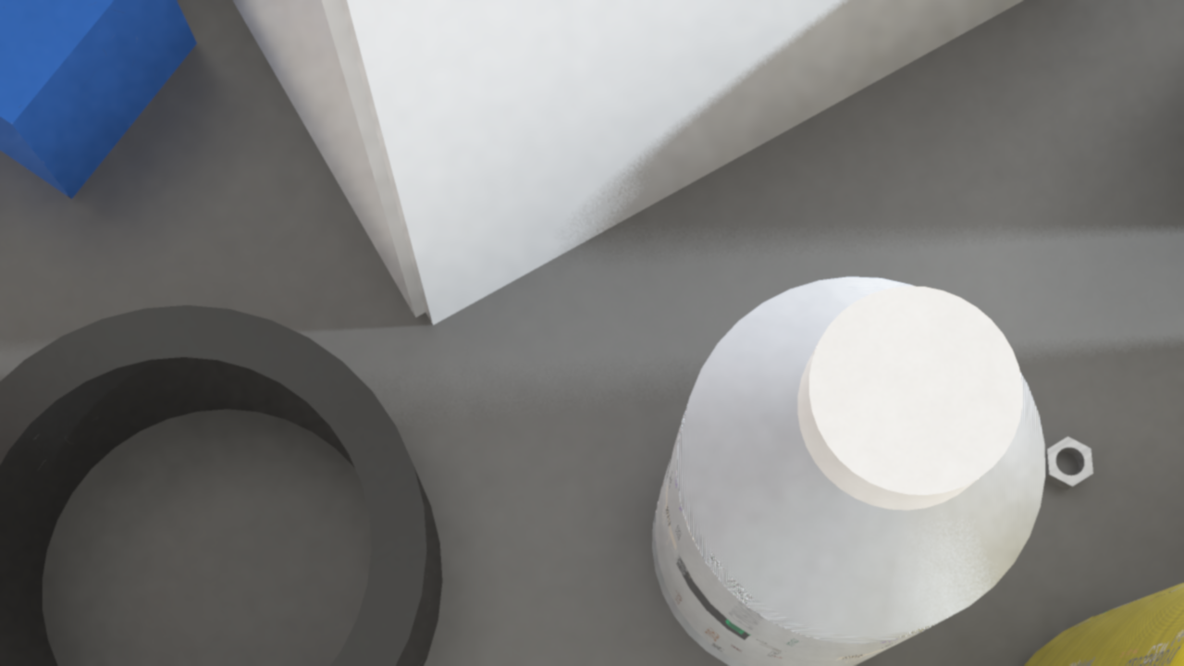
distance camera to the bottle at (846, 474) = 25.5cm
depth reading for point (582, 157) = 36.1cm
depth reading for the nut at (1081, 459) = 40.2cm
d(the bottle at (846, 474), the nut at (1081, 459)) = 16.3cm
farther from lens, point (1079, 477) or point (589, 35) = point (1079, 477)
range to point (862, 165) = 42.2cm
